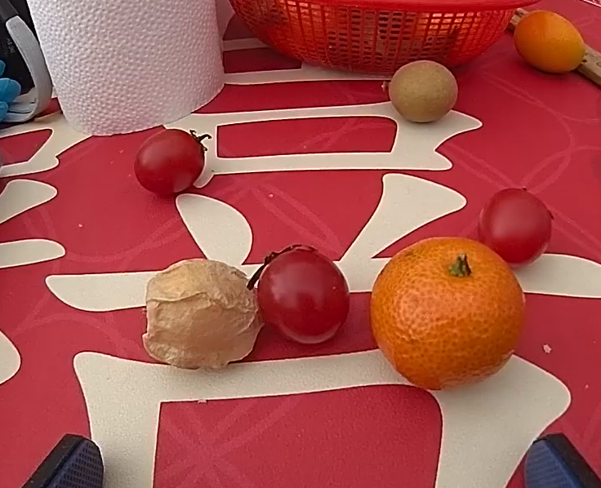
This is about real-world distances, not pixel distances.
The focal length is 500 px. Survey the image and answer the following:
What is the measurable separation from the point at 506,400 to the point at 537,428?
0.037 feet

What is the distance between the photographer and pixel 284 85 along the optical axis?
0.703 ft

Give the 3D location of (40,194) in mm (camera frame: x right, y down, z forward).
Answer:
(-99, -21, 173)

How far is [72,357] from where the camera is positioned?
0.415 ft

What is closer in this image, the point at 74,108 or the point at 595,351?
the point at 595,351

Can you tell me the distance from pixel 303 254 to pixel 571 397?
3.17 inches

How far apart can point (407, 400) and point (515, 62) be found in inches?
7.83

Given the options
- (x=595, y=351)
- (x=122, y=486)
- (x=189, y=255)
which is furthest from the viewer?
(x=189, y=255)

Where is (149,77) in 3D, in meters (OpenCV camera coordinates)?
(-0.058, -0.065, 0.182)

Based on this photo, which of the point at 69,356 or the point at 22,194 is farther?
the point at 22,194

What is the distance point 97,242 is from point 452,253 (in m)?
0.110

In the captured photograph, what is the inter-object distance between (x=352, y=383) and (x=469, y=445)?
0.109ft

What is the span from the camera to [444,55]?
19.8 centimetres

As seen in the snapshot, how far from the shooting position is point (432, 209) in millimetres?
161

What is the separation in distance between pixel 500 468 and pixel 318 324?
5.7 cm

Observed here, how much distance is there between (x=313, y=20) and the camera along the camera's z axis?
0.609ft

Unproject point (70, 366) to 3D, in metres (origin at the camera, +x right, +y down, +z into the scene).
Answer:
(-0.063, 0.032, 0.125)

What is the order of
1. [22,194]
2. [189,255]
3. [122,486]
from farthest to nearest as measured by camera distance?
[22,194] → [189,255] → [122,486]

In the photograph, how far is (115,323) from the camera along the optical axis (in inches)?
5.27

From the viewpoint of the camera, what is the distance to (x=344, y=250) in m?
0.150

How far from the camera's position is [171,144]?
15.7 centimetres

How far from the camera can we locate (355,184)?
16.9cm

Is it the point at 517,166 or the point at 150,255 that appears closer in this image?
the point at 150,255
